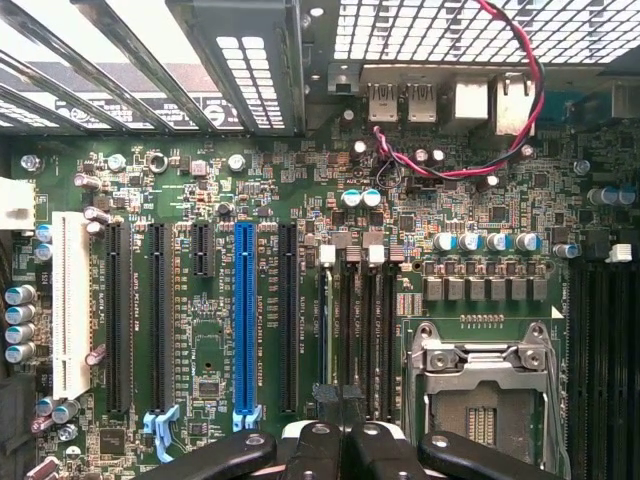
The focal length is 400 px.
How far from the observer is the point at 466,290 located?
0.636 ft

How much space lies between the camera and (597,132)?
0.196 meters

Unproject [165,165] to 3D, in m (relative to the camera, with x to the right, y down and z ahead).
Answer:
(-0.075, -0.038, 0.190)

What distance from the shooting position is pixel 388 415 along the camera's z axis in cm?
19.2

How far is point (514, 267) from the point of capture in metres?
0.194

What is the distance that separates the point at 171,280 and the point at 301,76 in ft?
0.385

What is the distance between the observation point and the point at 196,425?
0.631 ft

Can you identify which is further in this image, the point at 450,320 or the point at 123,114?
the point at 450,320

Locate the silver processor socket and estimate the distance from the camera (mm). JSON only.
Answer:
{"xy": [480, 370], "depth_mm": 187}

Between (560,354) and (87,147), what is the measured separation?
0.840ft

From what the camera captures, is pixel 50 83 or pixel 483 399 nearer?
pixel 50 83

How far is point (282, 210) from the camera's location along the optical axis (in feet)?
0.633

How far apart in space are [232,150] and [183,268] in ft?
0.205

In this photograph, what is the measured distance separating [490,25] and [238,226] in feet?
0.415

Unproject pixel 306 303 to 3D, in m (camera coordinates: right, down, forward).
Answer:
(-0.006, 0.029, 0.193)

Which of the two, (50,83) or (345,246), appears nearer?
(50,83)

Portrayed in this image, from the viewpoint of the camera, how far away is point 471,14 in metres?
0.122

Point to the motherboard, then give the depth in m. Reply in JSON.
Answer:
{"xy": [200, 160], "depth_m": 0.190}

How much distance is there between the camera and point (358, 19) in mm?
127
